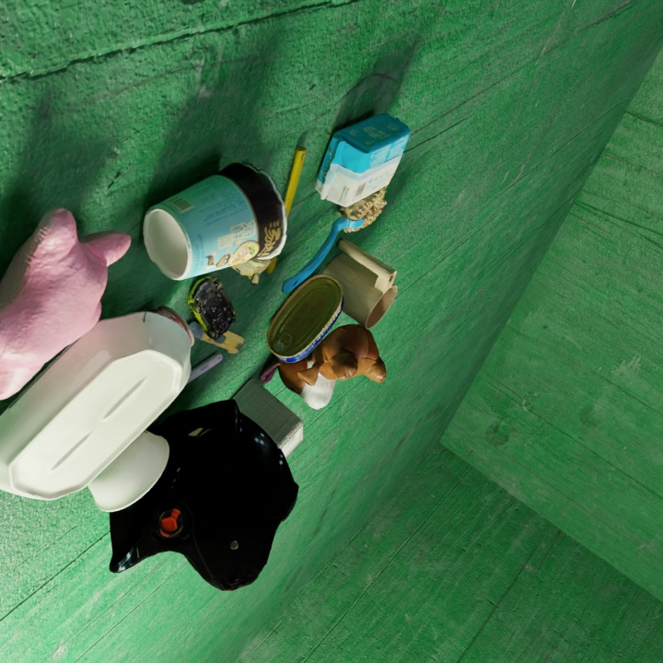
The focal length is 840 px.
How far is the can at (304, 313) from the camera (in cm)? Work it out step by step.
Edge pixels: (335, 279), (276, 357)
Physical span: about 15.1 cm
Span in pixels = sqrt((335 - 276)^2 + (357 - 279)^2) = 98 px
Depth = focal length * physical span / span in pixels = 840 * 15.1 / 98 = 129.4 cm
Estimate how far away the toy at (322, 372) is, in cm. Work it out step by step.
Edge pixels: (285, 386), (377, 346)
Physical span: about 16.3 cm
Span in pixels = sqrt((377 - 285)^2 + (386 - 346)^2) = 100 px
Depth = focal length * physical span / span in pixels = 840 * 16.3 / 100 = 136.9 cm
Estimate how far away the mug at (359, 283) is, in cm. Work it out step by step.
Edge pixels: (326, 265), (391, 305)
Physical span: about 12.1 cm
Span in pixels = sqrt((391 - 326)^2 + (305 - 265)^2) = 76 px
Depth = focal length * physical span / span in pixels = 840 * 12.1 / 76 = 133.7 cm
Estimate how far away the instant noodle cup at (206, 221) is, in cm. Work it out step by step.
Edge pixels: (142, 237), (284, 203)
Physical span: about 15.0 cm
Span in pixels = sqrt((284 - 142)^2 + (237 - 203)^2) = 146 px
Depth = focal length * physical span / span in pixels = 840 * 15.0 / 146 = 86.3 cm
